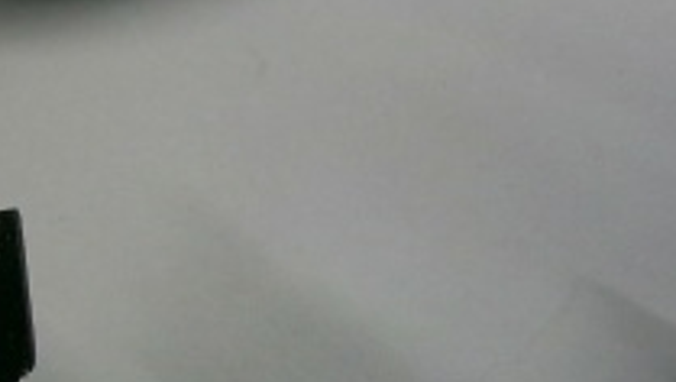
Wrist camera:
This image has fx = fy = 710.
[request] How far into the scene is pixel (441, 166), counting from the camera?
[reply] about 130 mm
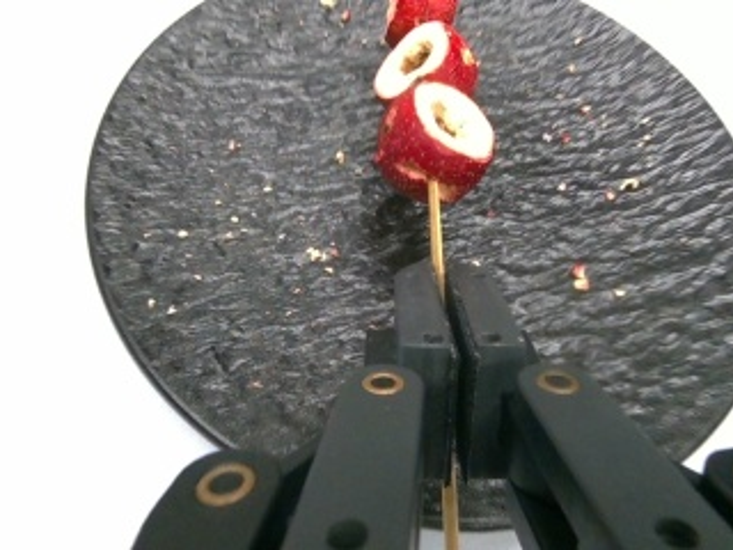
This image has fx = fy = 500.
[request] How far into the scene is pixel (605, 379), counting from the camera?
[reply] about 134 mm
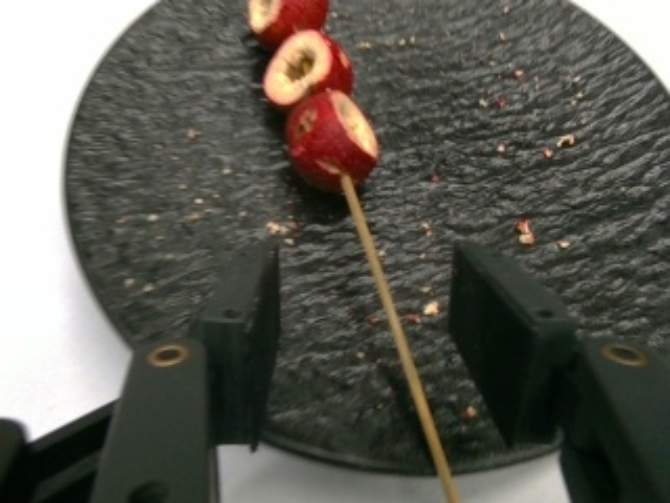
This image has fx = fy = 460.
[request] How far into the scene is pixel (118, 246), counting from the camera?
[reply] about 127 mm
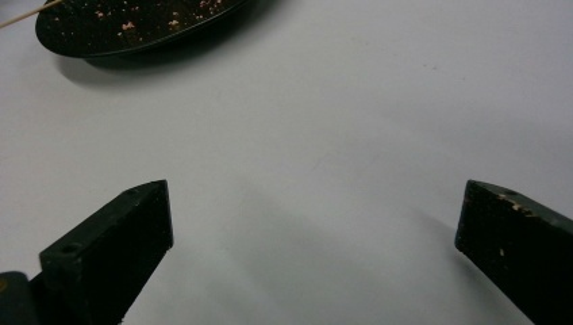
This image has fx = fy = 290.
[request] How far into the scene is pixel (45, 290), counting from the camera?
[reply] about 54 mm
